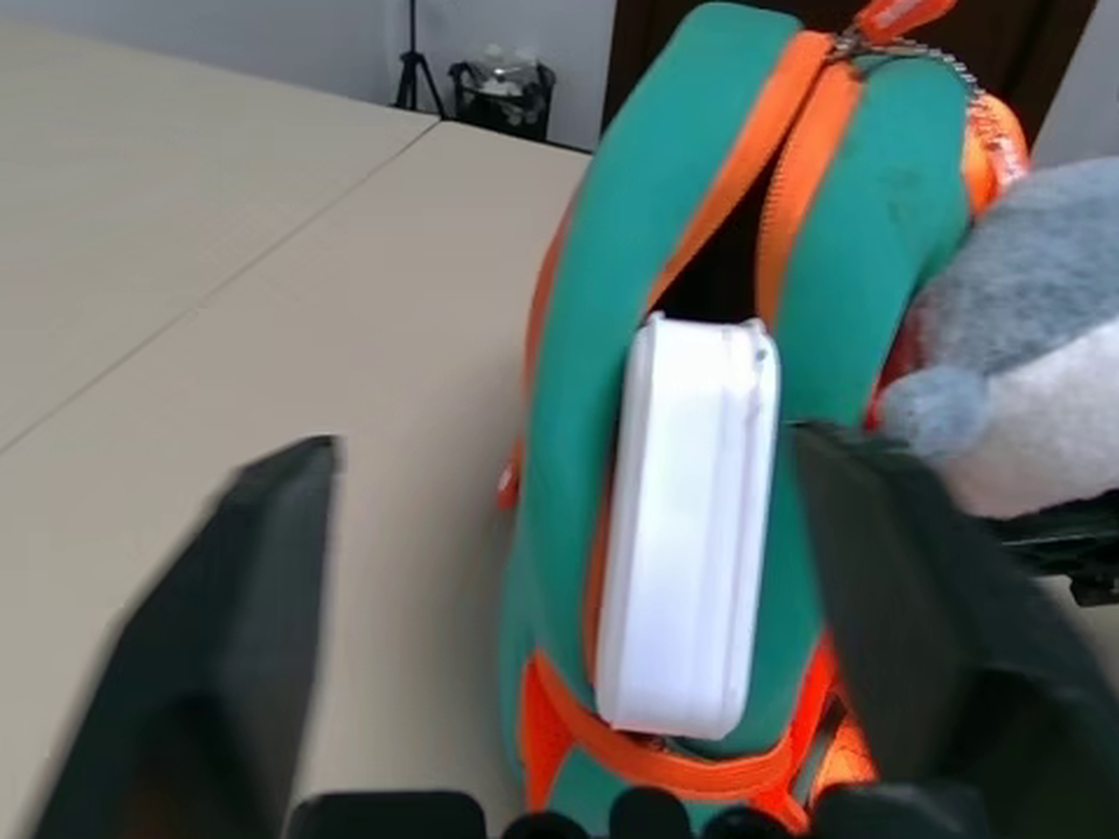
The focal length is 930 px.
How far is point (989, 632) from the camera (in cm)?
7.5
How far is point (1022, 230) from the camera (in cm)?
19.6
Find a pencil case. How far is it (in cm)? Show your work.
Position in the image: (687, 527)
Edge pixels: (664, 738), (709, 327)
Span in pixels = sqrt((709 - 664)**2 + (738 - 327)**2) = 413 px
True span ~ 8.7 cm
Depth = focal length * true span / span in pixels = 930 * 8.7 / 413 = 19.6 cm
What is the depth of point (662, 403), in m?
0.182
